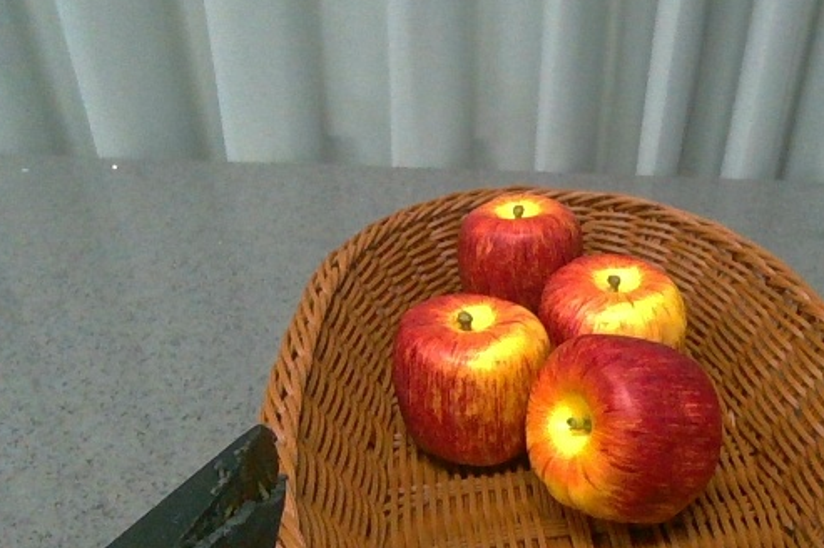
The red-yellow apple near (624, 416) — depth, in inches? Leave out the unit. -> 8.7
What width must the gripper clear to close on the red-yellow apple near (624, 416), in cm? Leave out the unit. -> 7.0
